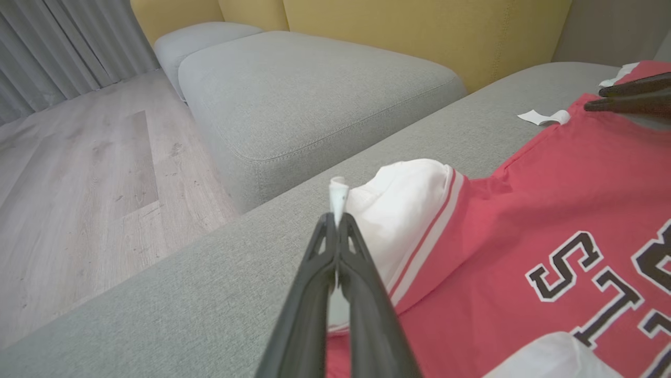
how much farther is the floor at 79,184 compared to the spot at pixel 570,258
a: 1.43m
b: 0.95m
b: 0.95m
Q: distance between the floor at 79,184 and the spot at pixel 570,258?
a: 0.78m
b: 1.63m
b: 1.63m
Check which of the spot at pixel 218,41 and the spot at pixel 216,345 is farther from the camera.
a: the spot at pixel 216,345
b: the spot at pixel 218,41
b: the spot at pixel 218,41
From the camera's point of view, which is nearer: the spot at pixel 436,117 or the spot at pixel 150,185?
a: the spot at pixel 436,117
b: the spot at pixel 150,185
a: the spot at pixel 436,117
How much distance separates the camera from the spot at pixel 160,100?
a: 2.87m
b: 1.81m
b: 1.81m
